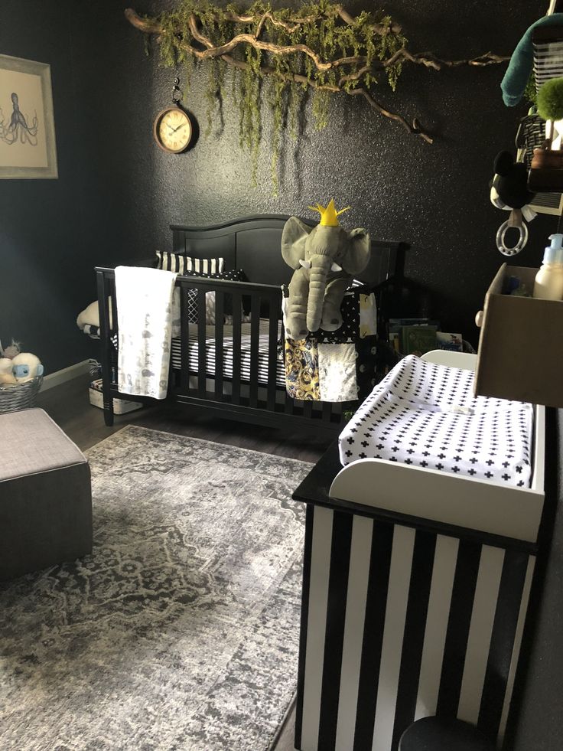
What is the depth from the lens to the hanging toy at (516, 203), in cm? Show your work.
Edge pixels: (504, 151), (517, 254)
Actual span across the view ≈ 16.4 cm
Apparent span = √((517 − 504)² + (254 − 151)²) = 104 px
Focal length ≈ 600 px
Distance = focal length × actual span ÷ apparent span = 600 × 16.4 ÷ 104 = 94.6 cm
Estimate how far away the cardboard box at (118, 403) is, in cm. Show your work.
Edge pixels: (90, 382), (137, 410)
Actual span across the view ≈ 31.8 cm
Apparent span = √((137 − 90)² + (410 − 382)²) = 55 px
Distance = focal length × actual span ÷ apparent span = 600 × 31.8 ÷ 55 = 346.9 cm
